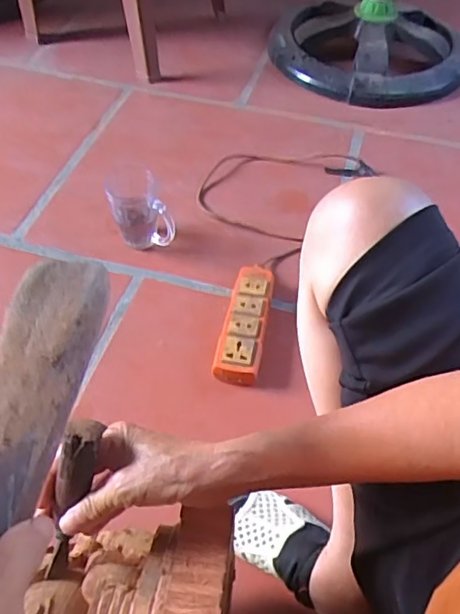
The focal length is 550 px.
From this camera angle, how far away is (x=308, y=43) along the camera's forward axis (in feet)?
4.348

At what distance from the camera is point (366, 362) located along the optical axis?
1.297 ft

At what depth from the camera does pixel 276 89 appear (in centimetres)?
124.9

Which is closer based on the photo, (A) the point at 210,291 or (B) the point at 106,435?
(B) the point at 106,435

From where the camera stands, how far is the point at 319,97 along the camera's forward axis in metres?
1.237

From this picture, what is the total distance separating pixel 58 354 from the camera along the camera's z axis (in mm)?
305

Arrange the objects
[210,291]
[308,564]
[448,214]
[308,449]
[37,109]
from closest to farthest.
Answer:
[308,449] < [308,564] < [210,291] < [448,214] < [37,109]

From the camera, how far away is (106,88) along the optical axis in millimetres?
1230

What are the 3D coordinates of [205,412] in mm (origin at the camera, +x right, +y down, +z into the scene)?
(-34, 146, 748)

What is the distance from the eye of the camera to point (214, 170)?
1077mm

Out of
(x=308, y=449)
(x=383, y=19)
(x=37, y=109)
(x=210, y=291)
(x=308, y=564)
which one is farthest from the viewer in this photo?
(x=383, y=19)

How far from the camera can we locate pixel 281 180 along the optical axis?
1.061m

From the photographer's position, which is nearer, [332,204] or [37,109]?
[332,204]

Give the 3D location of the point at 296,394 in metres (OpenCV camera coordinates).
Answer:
(0.090, 0.120, 0.737)

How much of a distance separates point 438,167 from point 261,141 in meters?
0.358

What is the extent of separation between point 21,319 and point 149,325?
51.0cm

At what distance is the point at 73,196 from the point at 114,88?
34.2 cm

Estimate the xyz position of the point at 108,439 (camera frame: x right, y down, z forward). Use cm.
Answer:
(-9.0, 9.8, 40.1)

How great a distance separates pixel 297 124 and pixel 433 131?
0.950ft

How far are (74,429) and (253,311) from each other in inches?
17.82

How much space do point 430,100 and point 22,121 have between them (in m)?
0.870

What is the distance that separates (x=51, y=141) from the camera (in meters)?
1.118
